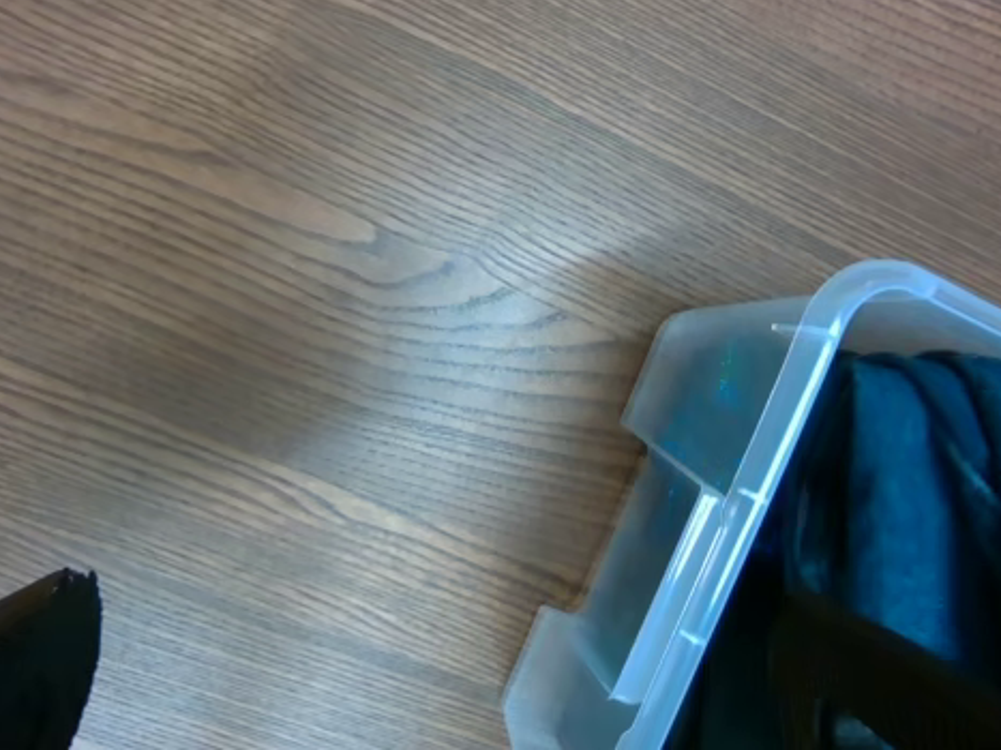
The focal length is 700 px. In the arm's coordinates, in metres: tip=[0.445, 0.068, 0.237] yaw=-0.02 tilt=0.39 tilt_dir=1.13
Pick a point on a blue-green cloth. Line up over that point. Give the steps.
Blue-green cloth: pixel (946, 517)
Spot straight below the gripper: (346, 387)
Offset right in the picture: about 0.197 m
Offset up in the picture: about -0.031 m
Picture right, in the arm's axes = (cos(yaw), sin(yaw)) = (cos(-0.02), sin(-0.02)) = (1.000, -0.020)
Picture up, in the arm's axes = (-sin(yaw), cos(yaw)) = (0.020, 1.000)
Move = offset right * picture right + offset up * picture up = 0.197 * (1.000, -0.020) + (-0.031) * (0.020, 1.000) = (0.196, -0.035) m
Goal = tip + move = (0.445, 0.068) + (0.196, -0.035) = (0.641, 0.033) m
Length of the move = sqrt(0.196^2 + (-0.035)^2) = 0.199 m
Lined up before moving (within 0.02 m)? 0.199 >= 0.02, so no
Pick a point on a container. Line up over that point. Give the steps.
Container: pixel (879, 296)
Spot straight below the gripper: (346, 387)
Offset right in the picture: about 0.165 m
Offset up in the picture: about 0.044 m
Picture right, in the arm's axes = (cos(yaw), sin(yaw)) = (cos(-0.02), sin(-0.02)) = (1.000, -0.020)
Picture up, in the arm's axes = (-sin(yaw), cos(yaw)) = (0.020, 1.000)
Move = offset right * picture right + offset up * picture up = 0.165 * (1.000, -0.020) + 0.044 * (0.020, 1.000) = (0.166, 0.041) m
Goal = tip + move = (0.445, 0.068) + (0.166, 0.041) = (0.611, 0.109) m
Length of the move = sqrt(0.166^2 + 0.041^2) = 0.171 m
Lined up before moving (within 0.02 m)? 0.171 >= 0.02, so no
